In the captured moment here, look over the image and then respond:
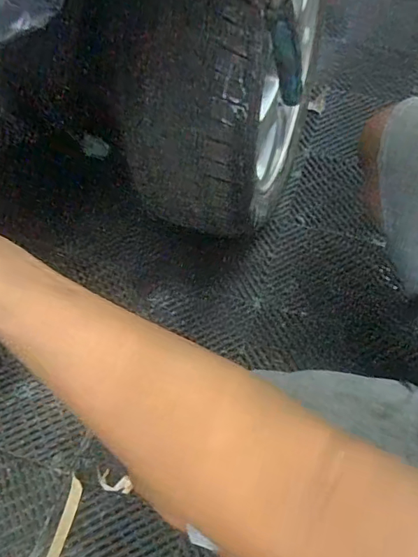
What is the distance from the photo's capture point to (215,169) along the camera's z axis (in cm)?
65.4

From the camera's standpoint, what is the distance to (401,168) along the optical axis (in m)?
0.597

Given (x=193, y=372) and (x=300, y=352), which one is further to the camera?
(x=300, y=352)

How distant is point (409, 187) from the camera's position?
590 millimetres

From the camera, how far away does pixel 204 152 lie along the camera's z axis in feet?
2.087

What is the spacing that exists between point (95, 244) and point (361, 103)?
718mm

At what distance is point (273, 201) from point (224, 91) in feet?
1.315

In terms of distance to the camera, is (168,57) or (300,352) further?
(300,352)

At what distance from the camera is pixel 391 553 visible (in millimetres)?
191

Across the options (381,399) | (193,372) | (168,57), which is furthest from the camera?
(168,57)

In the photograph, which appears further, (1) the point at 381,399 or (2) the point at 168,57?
(2) the point at 168,57

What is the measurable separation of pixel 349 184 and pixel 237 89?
0.501 m

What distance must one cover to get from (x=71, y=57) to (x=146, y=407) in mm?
472

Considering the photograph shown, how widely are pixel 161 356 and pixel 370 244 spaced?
766 mm

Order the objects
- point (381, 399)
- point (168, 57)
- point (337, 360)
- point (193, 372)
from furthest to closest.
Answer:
point (337, 360), point (168, 57), point (381, 399), point (193, 372)

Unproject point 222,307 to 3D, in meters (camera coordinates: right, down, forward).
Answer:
(0.030, 0.063, 0.884)

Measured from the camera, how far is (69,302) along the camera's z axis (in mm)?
265

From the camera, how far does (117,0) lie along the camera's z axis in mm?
513

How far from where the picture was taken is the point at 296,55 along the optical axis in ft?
1.288

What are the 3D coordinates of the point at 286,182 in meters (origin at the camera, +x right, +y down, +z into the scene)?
(0.175, -0.200, 1.029)

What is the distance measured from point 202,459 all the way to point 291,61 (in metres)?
0.326

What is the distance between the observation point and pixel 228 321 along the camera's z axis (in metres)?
0.870

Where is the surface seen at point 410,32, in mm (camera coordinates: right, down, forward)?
(493, -583, 1165)
